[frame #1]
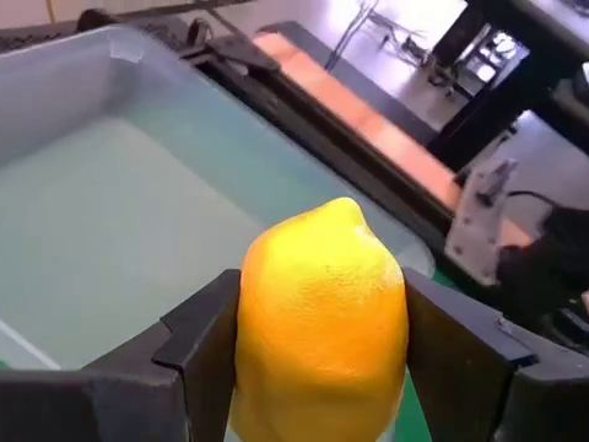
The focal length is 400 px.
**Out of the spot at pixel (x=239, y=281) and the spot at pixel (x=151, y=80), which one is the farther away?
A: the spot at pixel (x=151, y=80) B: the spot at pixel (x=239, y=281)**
A

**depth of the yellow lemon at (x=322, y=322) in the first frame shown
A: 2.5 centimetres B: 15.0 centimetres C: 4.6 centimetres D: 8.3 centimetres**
D

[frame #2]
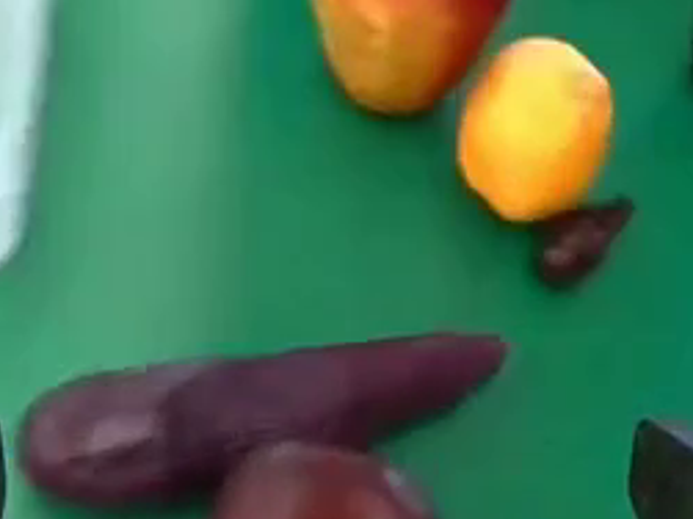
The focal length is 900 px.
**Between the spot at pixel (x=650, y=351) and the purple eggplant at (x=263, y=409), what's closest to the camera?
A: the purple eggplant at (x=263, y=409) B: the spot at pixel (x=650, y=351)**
A

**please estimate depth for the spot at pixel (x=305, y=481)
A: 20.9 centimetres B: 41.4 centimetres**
A

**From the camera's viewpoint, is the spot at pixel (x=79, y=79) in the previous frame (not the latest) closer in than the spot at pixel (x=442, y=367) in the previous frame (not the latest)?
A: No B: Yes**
A

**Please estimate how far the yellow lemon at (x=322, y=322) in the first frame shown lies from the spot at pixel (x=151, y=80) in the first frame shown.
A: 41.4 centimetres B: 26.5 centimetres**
B

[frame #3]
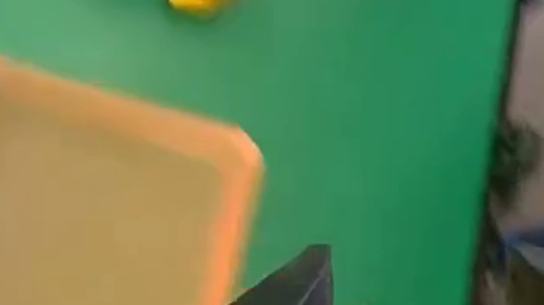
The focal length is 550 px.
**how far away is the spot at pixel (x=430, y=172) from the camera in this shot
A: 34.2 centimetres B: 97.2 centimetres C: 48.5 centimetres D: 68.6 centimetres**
C

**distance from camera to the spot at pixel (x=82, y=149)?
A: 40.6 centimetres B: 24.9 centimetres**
A

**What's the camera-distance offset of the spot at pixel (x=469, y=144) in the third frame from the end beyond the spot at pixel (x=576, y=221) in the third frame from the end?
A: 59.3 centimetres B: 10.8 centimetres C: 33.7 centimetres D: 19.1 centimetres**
A

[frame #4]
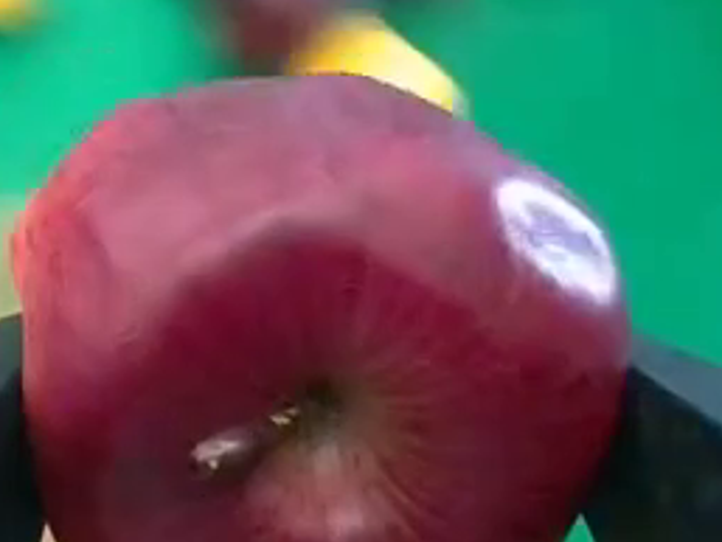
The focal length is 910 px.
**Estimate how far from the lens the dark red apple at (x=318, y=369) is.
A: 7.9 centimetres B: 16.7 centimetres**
A

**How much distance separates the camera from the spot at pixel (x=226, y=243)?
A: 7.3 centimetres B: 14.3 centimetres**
A

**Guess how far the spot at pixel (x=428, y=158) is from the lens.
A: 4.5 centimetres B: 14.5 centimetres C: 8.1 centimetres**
C

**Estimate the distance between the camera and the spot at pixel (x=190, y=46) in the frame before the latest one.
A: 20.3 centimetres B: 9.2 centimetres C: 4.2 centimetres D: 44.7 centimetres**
D

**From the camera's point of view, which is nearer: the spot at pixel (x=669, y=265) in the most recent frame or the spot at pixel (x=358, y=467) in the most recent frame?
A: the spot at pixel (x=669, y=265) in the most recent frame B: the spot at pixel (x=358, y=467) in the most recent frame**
B

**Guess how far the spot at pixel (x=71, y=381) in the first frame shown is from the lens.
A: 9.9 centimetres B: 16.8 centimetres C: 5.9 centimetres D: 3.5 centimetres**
D

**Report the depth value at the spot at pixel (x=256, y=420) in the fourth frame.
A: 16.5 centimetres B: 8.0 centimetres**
B

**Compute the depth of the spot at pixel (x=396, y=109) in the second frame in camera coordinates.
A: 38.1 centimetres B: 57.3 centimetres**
A

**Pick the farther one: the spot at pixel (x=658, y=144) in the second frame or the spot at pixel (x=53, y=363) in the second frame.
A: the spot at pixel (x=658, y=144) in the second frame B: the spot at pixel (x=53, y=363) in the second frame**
A

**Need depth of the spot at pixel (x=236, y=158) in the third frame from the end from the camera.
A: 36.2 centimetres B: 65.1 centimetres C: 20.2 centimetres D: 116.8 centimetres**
A

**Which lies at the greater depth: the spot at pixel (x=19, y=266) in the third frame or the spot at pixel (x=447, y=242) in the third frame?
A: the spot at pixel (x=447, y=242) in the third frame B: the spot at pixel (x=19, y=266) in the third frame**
A

